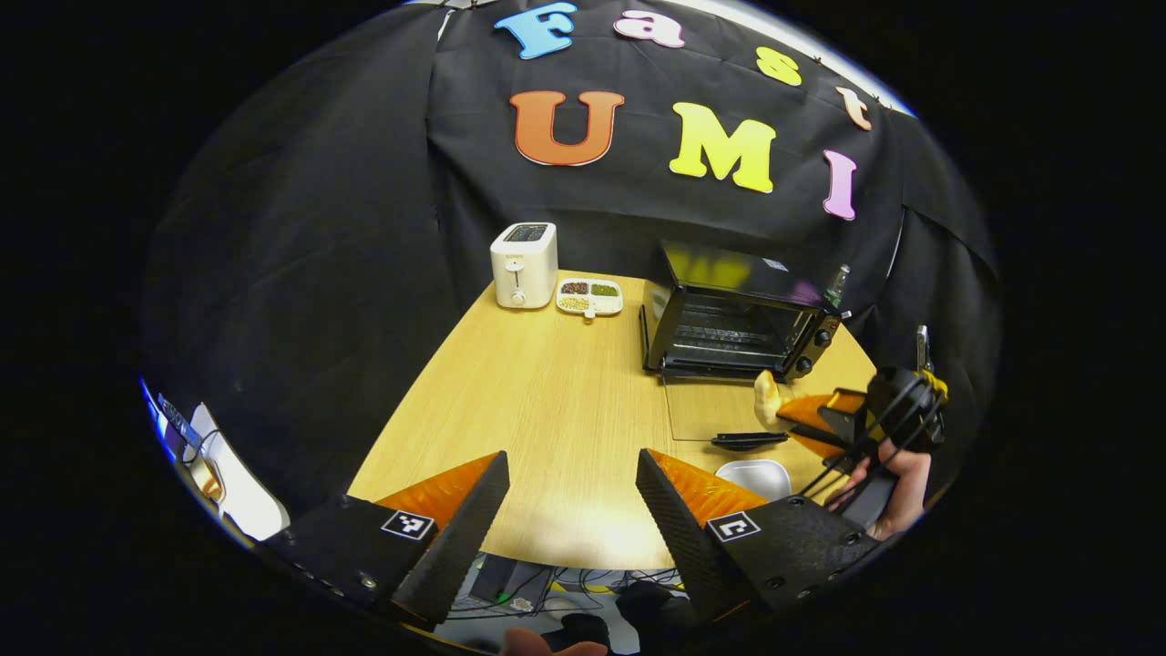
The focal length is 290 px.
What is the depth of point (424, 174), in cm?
57.6
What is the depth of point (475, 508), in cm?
9.1
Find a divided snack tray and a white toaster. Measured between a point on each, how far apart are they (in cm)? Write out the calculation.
Divided snack tray: at (585, 297), depth ~ 62.9 cm
White toaster: at (524, 249), depth ~ 51.0 cm
Difference across the image ~ 14.4 cm
Depth difference = 62.9 - 51.0 = 11.9 cm
Distance = sqrt(difference across the image**2 + depth difference**2) = sqrt(14.4**2 + 11.9**2) = 18.7 cm
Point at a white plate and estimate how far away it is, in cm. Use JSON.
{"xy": [759, 475], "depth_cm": 30.2}
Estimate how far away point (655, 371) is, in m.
0.479
